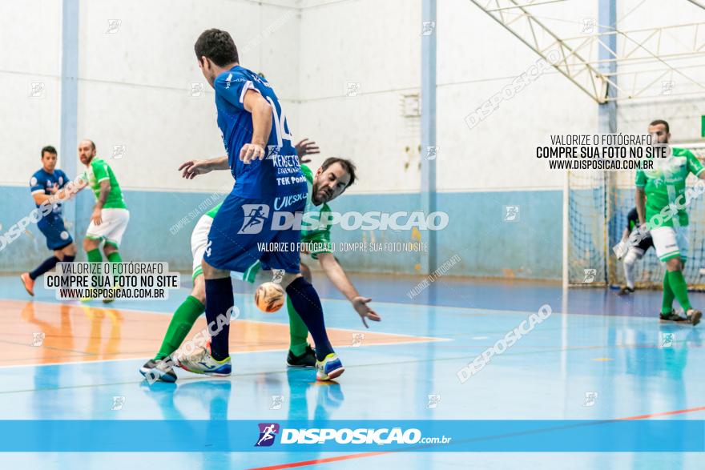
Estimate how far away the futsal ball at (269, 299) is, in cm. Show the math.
Endpoints: (269, 281), (269, 313)
Real size ~ 21.3 cm
Size in the image = 313 - 281 = 32 px
Focal length ~ 960 px
Depth = focal length * real size / size in the image = 960 * 21.3 / 32 = 639.0 cm
